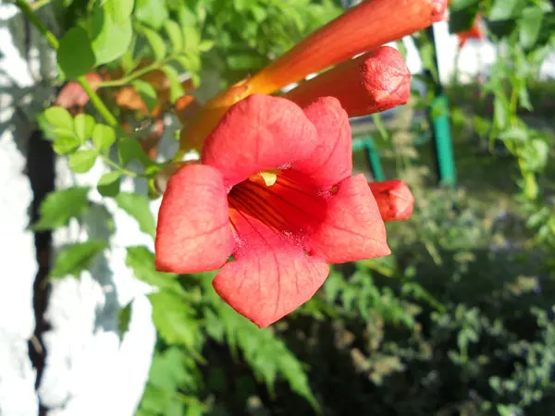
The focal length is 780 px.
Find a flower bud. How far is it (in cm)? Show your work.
Pixel: (393, 200)
Edge pixels: (376, 182), (409, 217)
Size in pixels = √((409 − 376)² + (217 − 182)²) = 48 px
Actual size ≈ 1.4 cm
Depth = focal length × actual size ÷ size in pixels = 780 × 1.4 ÷ 48 = 22.8 cm
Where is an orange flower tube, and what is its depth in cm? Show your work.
Pixel: (361, 83)
Edge pixels: (284, 96), (410, 75)
Size in pixels = √((410 − 284)² + (96 − 75)²) = 128 px
Actual size ≈ 3.4 cm
Depth = focal length × actual size ÷ size in pixels = 780 × 3.4 ÷ 128 = 20.7 cm
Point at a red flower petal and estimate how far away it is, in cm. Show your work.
Pixel: (268, 273)
Edge pixels: (231, 221), (303, 302)
Size in pixels = √((303 − 231)² + (302 − 221)²) = 108 px
Actual size ≈ 2.8 cm
Depth = focal length × actual size ÷ size in pixels = 780 × 2.8 ÷ 108 = 20.2 cm
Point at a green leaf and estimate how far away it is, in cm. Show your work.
Pixel: (150, 272)
Edge pixels: (127, 250), (183, 295)
Size in pixels = √((183 − 127)² + (295 − 250)²) = 72 px
Actual size ≈ 2.4 cm
Depth = focal length × actual size ÷ size in pixels = 780 × 2.4 ÷ 72 = 26.0 cm
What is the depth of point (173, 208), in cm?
17.8
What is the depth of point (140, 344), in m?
0.278
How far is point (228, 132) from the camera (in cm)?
18.5
